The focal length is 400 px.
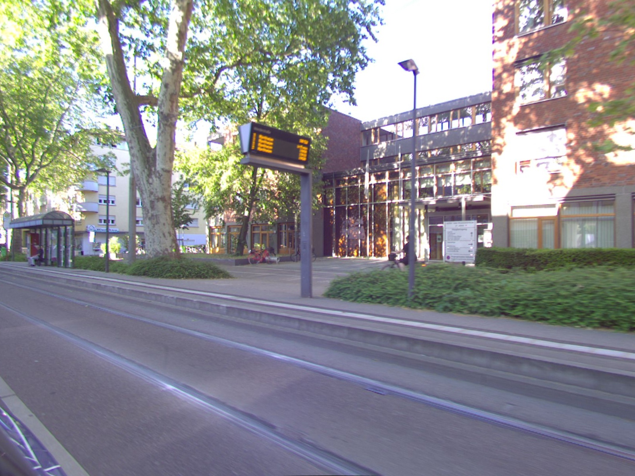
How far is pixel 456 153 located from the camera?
27300 millimetres

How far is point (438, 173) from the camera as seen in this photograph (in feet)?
92.1

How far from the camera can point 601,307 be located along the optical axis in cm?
558

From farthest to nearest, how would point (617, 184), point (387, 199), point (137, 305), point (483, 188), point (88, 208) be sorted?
point (88, 208) > point (387, 199) > point (483, 188) > point (617, 184) > point (137, 305)

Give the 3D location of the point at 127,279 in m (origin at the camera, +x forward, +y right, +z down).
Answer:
(14.26, -6.69, 1.43)

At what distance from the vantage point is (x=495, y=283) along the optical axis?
7.39 meters

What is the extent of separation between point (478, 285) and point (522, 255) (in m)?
9.31

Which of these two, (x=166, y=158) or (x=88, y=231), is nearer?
(x=166, y=158)

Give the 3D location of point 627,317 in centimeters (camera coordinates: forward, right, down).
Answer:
(533, 431, 108)

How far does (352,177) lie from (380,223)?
12.0 metres

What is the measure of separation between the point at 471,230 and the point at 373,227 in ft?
67.1

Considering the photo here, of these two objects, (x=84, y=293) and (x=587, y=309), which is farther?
(x=84, y=293)

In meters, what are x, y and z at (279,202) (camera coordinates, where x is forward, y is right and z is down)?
(32.30, -3.00, -2.81)

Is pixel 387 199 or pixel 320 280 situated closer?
pixel 320 280

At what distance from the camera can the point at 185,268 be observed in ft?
49.5

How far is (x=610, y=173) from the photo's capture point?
14.7 metres

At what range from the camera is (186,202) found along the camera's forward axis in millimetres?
29316

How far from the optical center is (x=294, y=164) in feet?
28.3

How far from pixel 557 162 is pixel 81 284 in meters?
18.8

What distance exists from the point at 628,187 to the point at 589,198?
1292 millimetres

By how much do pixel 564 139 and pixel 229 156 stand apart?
18.1m

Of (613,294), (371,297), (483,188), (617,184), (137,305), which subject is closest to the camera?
(613,294)

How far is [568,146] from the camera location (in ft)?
51.4
